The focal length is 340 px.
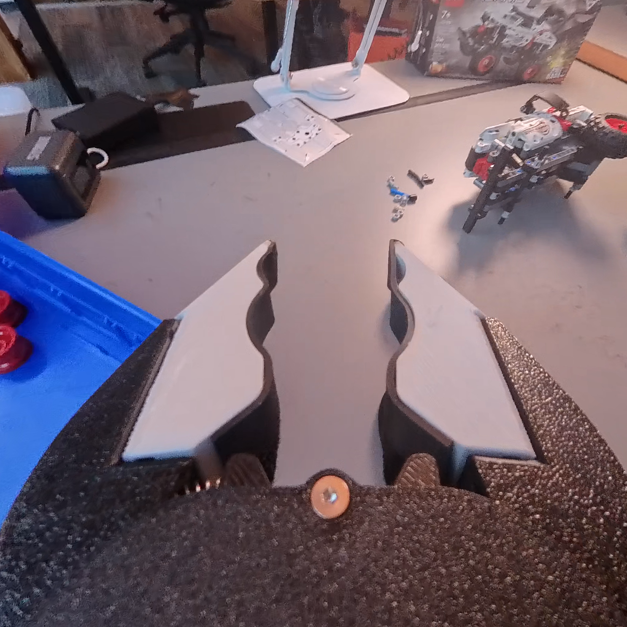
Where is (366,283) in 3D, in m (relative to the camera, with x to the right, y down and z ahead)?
(0.052, -0.031, 0.324)

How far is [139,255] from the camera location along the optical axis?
1.127 ft

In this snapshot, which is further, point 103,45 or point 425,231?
point 103,45

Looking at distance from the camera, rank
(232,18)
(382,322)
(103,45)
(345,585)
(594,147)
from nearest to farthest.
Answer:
(345,585) → (382,322) → (594,147) → (103,45) → (232,18)

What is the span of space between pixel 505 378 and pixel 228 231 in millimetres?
332

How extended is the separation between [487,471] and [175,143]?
511 mm

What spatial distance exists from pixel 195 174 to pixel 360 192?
0.203m

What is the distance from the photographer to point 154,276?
330 millimetres

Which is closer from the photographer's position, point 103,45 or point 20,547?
point 20,547

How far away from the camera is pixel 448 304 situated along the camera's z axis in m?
0.097

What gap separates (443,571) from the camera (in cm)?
4.7

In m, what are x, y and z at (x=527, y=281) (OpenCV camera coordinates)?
(0.216, -0.034, 0.323)

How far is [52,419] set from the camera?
261mm

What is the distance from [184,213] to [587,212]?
474 mm

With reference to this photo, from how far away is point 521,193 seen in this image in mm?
326

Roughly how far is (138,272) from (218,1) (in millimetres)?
2163

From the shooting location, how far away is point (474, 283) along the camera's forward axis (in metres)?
0.323

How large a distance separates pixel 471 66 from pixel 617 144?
0.367m

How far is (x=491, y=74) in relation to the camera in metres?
0.557

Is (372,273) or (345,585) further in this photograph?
(372,273)

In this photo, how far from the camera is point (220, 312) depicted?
9.9 cm

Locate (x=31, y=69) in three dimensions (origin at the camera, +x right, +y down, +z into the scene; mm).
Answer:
(-1642, -1448, 2003)

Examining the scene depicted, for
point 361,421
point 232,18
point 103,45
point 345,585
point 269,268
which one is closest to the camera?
point 345,585
